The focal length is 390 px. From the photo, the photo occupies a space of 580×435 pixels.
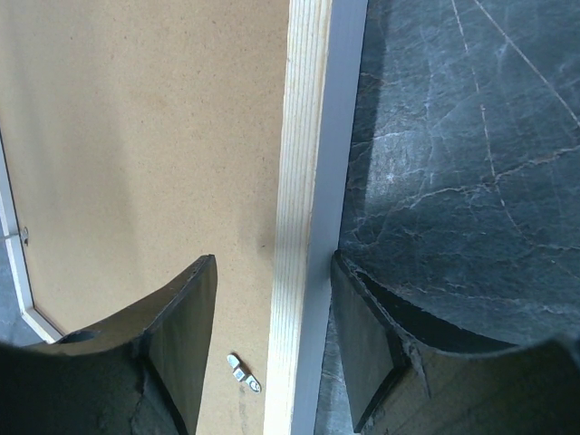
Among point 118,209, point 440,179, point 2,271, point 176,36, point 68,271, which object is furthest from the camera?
point 2,271

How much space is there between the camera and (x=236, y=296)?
180mm

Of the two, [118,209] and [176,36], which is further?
[118,209]

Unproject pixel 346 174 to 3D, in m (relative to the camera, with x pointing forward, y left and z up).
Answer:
(0.141, -0.020, 0.015)

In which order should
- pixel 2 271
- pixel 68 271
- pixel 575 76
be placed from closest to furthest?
pixel 575 76
pixel 68 271
pixel 2 271

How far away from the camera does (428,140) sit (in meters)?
0.122

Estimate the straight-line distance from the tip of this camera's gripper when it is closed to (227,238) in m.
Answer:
0.036

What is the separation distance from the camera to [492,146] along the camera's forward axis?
0.365 ft

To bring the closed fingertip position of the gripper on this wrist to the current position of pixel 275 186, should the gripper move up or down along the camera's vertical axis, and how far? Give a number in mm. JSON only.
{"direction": "up", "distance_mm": 30}

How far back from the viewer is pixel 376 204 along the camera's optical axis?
13.8 cm

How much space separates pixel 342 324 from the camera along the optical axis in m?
0.126

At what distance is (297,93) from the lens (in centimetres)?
13.0

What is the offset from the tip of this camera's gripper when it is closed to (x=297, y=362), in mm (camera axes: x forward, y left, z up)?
(4, -9, -40)

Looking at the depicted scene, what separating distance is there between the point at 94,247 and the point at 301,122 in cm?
19.8

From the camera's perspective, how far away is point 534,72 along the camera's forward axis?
0.101 meters

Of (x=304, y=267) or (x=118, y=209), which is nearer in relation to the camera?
(x=304, y=267)

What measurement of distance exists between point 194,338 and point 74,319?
266 mm

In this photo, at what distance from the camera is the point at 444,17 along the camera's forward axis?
111mm

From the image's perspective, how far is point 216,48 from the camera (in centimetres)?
15.6

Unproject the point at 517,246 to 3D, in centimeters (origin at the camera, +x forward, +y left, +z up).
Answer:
(11.4, -6.5, -0.8)

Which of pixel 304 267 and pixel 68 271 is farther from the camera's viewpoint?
pixel 68 271

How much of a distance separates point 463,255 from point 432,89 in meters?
0.052

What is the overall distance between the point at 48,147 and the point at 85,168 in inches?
2.04

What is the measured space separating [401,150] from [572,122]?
1.75 inches

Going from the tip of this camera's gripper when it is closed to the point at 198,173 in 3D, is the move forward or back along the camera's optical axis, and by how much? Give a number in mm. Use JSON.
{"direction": "forward", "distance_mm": 30}

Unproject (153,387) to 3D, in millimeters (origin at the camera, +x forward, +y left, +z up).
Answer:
(71, 25, -31)
